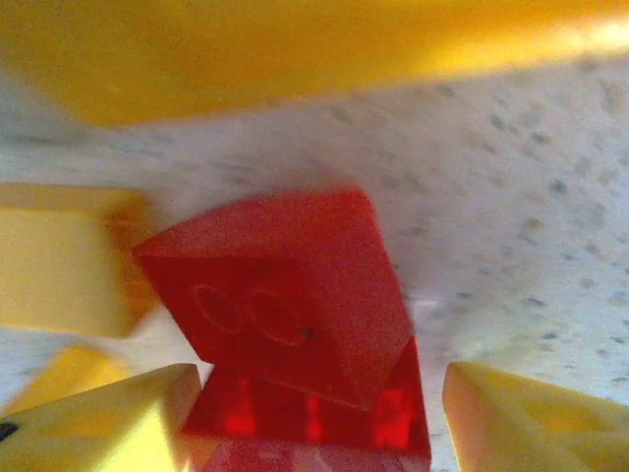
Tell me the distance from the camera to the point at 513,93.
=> 6.8 cm
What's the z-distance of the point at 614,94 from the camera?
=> 6.6 cm
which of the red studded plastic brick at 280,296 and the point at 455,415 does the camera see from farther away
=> the point at 455,415
